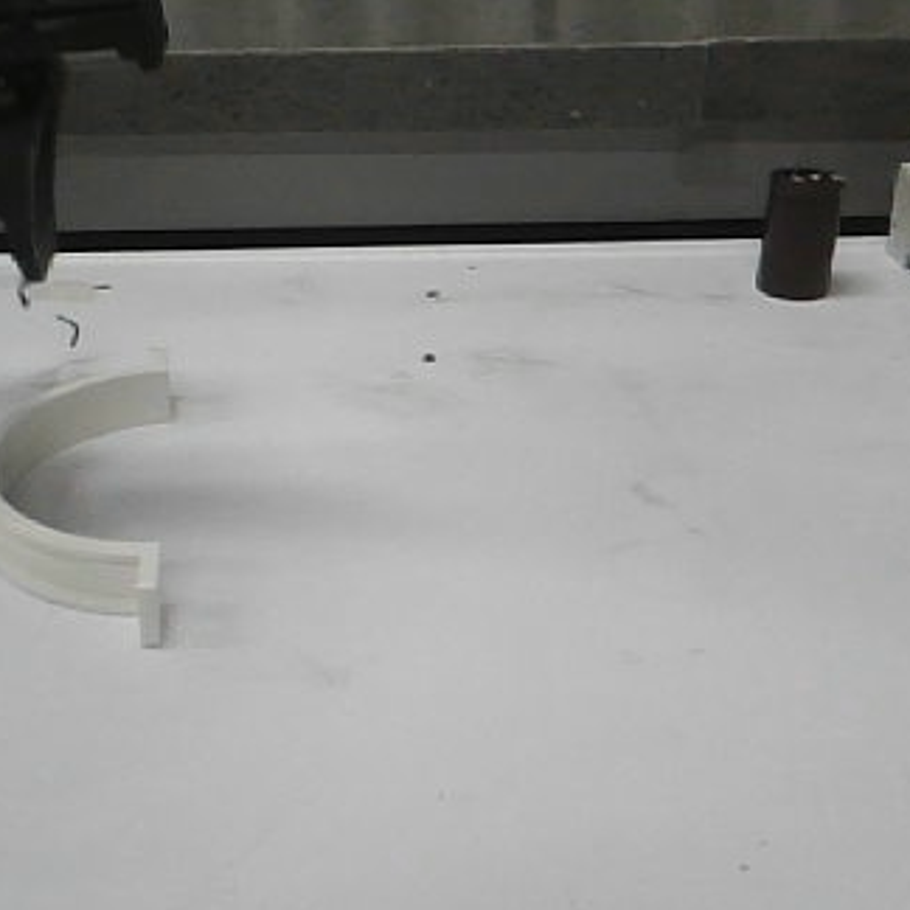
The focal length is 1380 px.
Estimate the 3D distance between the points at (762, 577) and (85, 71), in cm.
37.2
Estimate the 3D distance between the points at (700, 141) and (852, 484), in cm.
23.9
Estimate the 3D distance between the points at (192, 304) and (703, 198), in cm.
25.0
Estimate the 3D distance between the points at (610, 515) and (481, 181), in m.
0.256
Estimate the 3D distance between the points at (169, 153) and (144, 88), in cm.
3.9
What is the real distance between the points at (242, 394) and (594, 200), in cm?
22.5
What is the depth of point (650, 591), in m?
0.405
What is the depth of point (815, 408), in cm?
50.5
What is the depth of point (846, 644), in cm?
38.0
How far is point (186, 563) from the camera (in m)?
0.421
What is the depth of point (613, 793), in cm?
32.9
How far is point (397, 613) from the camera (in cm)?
39.7
